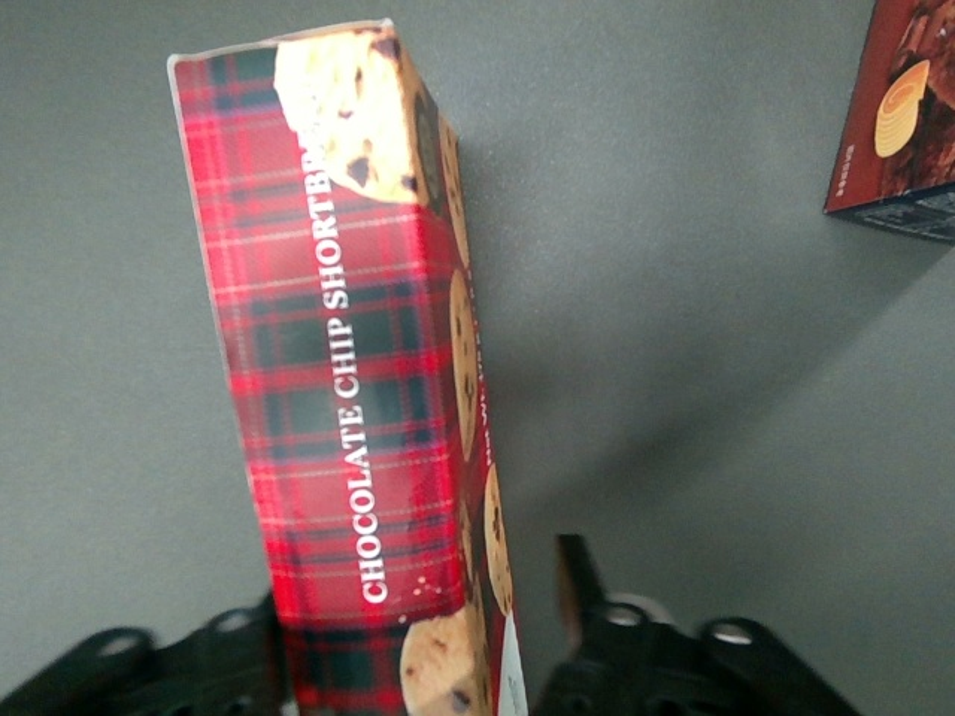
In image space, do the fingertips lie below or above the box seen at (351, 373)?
below
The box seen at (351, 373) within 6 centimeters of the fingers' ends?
no
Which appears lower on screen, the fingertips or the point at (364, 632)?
the point at (364, 632)
